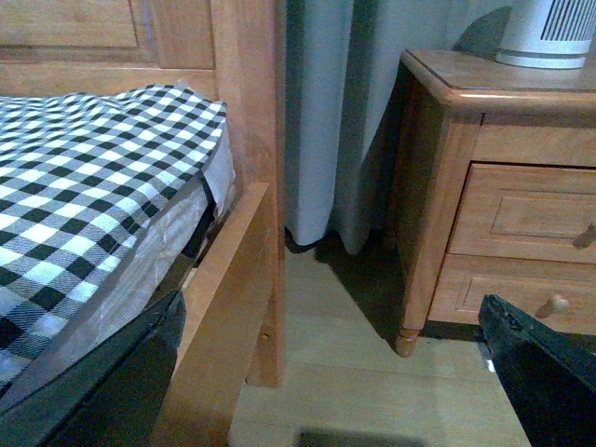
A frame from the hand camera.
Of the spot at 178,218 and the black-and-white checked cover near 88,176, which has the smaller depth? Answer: The black-and-white checked cover near 88,176.
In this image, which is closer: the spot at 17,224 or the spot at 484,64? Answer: The spot at 17,224.
